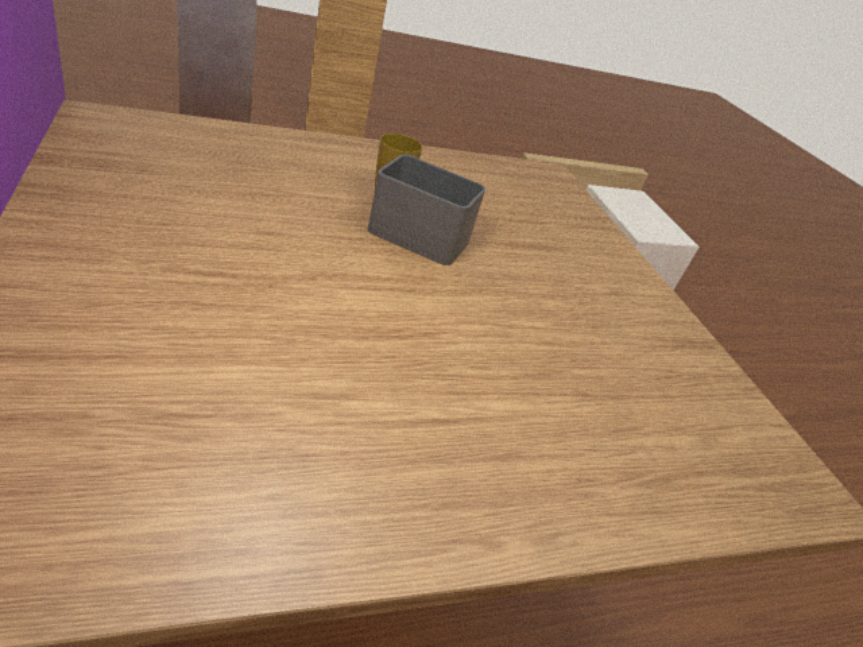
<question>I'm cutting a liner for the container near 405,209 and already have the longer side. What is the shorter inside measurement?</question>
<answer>4.5 inches</answer>
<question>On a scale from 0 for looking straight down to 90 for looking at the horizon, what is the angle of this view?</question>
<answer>53°</answer>
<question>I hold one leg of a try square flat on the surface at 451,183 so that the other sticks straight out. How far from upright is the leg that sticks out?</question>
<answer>90°</answer>
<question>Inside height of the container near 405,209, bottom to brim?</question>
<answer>4.7 inches</answer>
